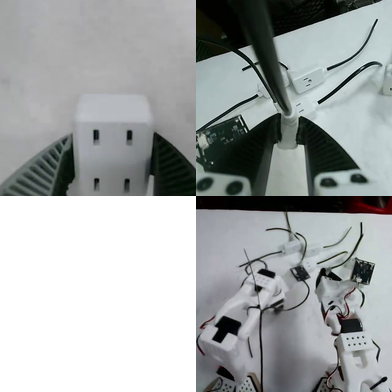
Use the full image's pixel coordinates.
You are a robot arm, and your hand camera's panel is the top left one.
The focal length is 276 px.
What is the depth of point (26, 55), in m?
0.10
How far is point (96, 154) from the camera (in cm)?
10.5
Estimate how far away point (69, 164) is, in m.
0.11
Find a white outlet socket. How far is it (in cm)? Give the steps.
Pixel: (113, 121)
Edge pixels: (74, 154), (151, 155)
Apparent size = √((151 − 74)² + (155 − 154)²) = 77 px
True size ≈ 3.0 cm
Depth = focal length × true size / apparent size = 276 × 3.0 / 77 = 10.8 cm
